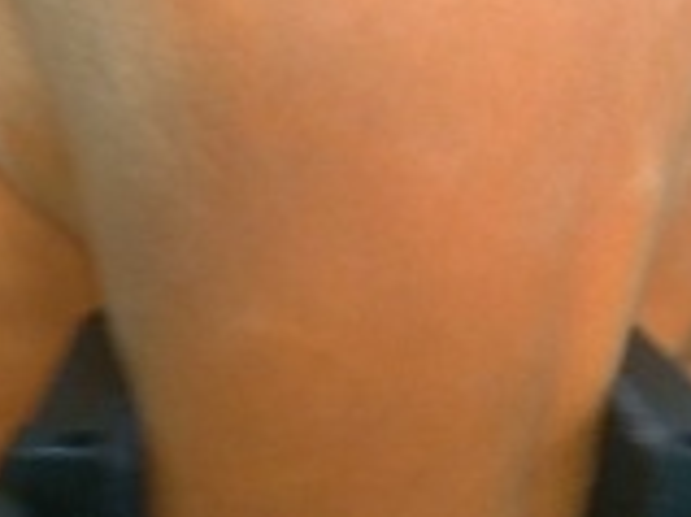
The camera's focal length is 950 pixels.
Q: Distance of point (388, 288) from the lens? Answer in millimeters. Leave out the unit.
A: 81
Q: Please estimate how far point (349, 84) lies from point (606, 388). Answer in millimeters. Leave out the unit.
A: 37
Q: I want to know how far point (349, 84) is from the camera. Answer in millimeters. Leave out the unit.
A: 80
